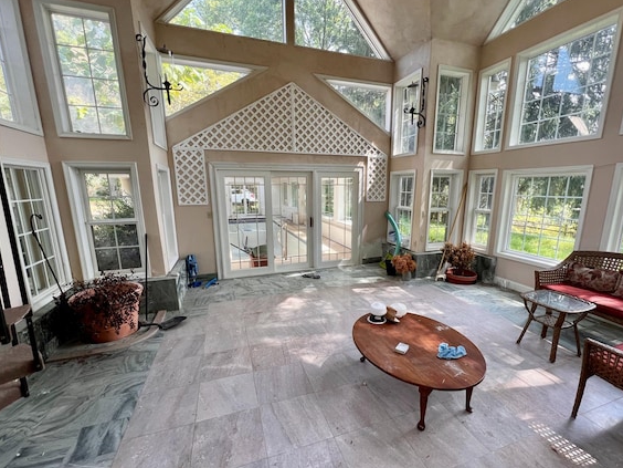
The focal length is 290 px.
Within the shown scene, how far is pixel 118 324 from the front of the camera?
3.10 metres

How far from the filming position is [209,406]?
2166 mm

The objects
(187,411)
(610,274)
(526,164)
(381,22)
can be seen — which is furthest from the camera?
(381,22)

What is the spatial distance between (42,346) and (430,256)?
526cm

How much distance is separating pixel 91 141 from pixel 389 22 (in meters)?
4.79

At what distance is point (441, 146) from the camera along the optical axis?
4.94m

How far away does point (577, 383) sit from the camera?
226 centimetres

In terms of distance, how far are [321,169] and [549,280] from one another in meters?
3.80

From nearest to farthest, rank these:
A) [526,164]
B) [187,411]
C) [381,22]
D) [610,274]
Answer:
1. [187,411]
2. [610,274]
3. [526,164]
4. [381,22]

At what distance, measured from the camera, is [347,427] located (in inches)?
75.3

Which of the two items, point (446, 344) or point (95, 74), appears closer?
point (446, 344)

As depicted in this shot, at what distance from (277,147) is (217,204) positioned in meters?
1.42

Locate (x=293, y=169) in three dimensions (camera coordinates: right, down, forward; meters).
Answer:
(-0.31, -1.13, 5.18)

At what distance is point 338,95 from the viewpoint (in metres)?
5.28

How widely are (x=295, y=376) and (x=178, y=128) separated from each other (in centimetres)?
405

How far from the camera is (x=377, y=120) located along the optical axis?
5.74 meters

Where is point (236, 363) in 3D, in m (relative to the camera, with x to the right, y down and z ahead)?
(-0.69, 1.22, 2.69)

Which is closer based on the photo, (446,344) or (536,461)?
(536,461)

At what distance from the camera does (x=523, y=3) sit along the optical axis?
415 centimetres

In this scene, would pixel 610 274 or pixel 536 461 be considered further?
pixel 610 274

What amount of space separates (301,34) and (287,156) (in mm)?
2058

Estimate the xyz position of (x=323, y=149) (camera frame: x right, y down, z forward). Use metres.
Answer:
(0.23, -1.53, 5.28)

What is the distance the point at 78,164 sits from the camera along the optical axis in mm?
3385
